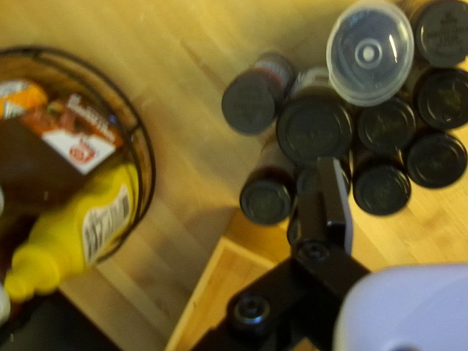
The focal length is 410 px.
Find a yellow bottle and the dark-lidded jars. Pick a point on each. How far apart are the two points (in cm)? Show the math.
Yellow bottle: at (72, 233), depth ~ 33.6 cm
Dark-lidded jars: at (314, 129), depth ~ 28.6 cm
Difference in the image plane ~ 21.0 cm
Depth difference = 33.6 - 28.6 = 5.0 cm
Straight-line distance = sqrt(difference in the image plane**2 + depth difference**2) = sqrt(21.0**2 + 5.0**2) = 21.6 cm
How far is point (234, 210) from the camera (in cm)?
46.7
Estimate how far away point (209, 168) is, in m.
0.454
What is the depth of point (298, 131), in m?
0.288
